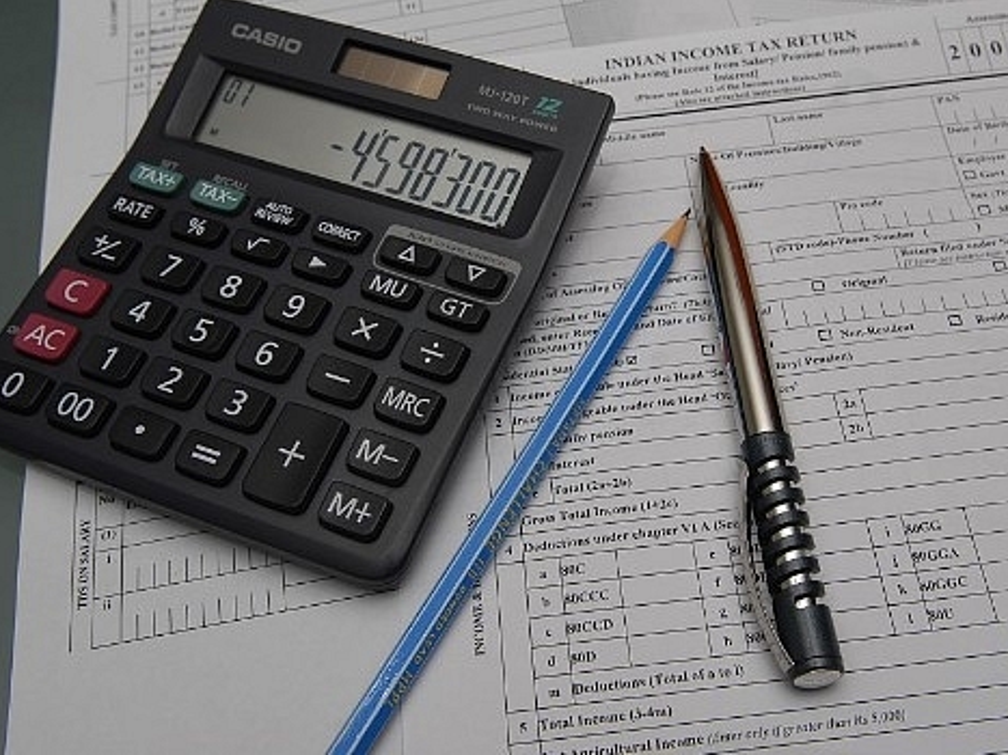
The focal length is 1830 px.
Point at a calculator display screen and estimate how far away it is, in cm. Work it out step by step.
Location: (368, 152)
Endpoints: (208, 108), (519, 190)
Size in the image = √((519 - 208)² + (190 - 108)²) = 322 px
True size ≈ 9.4 cm
Distance from the camera = focal length · true size / size in the image = 1830 · 9.4 / 322 = 53.4 cm
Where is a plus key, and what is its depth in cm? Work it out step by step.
Location: (294, 458)
Endpoints: (264, 503), (322, 413)
Size in the image = √((322 - 264)² + (503 - 413)²) = 107 px
True size ≈ 2.8 cm
Distance from the camera = focal length · true size / size in the image = 1830 · 2.8 / 107 = 47.9 cm
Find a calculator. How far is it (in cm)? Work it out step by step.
Location: (292, 283)
Endpoints: (85, 477), (538, 76)
Size in the image = √((538 - 85)² + (477 - 76)²) = 605 px
True size ≈ 16.8 cm
Distance from the camera = focal length · true size / size in the image = 1830 · 16.8 / 605 = 50.8 cm
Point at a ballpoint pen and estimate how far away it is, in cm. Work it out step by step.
Location: (765, 460)
Endpoints: (704, 149), (812, 684)
Size in the image = √((812 - 704)² + (684 - 149)²) = 546 px
True size ≈ 14.3 cm
Distance from the camera = focal length · true size / size in the image = 1830 · 14.3 / 546 = 47.9 cm
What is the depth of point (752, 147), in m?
0.553
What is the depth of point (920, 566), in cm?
48.0
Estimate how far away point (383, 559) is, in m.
0.471
